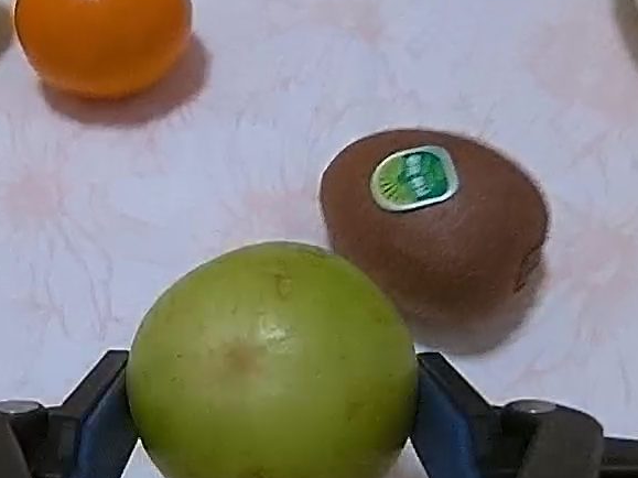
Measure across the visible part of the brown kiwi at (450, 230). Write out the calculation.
True size ≈ 6.0 cm
Edge pixels: (357, 141), (518, 295)
Size in pixels = √((518 − 357)² + (295 − 141)²) = 223 px
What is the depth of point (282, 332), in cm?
11.7
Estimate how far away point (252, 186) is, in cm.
25.5
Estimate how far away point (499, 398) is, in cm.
21.0
